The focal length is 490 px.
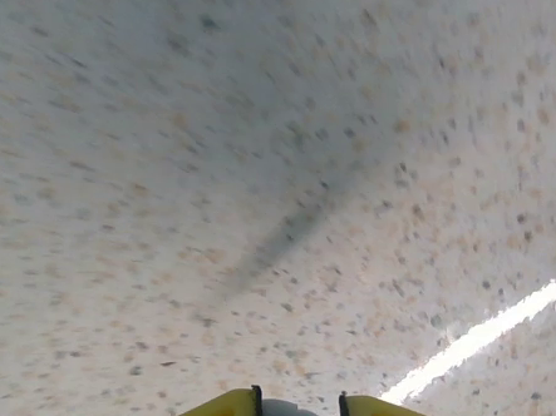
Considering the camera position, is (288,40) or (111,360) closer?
(288,40)

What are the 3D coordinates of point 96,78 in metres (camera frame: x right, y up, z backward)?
(-0.051, 0.036, -0.142)

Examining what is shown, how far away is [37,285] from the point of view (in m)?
0.160

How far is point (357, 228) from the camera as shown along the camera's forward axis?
140 mm

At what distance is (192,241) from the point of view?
14.9cm

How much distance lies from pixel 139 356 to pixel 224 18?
0.107 m

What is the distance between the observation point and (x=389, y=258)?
0.141 metres

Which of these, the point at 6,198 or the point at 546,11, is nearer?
the point at 546,11

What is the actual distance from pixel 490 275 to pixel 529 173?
0.099 feet

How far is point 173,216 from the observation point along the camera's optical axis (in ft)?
0.484

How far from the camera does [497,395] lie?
5.68 inches

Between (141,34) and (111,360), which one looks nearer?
(141,34)

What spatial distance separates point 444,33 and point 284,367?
0.352 feet

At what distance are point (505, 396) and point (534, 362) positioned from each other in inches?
0.55

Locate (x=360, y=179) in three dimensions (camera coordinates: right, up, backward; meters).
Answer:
(0.023, 0.008, -0.137)

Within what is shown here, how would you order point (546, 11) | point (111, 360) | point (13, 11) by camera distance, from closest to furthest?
1. point (546, 11)
2. point (13, 11)
3. point (111, 360)

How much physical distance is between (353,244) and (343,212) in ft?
0.033

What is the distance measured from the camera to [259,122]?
0.453ft

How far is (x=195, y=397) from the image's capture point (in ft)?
0.526

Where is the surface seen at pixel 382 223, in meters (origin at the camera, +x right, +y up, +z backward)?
(0.030, -0.005, -0.139)

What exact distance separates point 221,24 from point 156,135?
0.117 feet

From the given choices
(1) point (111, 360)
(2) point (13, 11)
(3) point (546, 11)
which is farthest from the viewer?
(1) point (111, 360)

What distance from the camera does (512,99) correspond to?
0.415ft
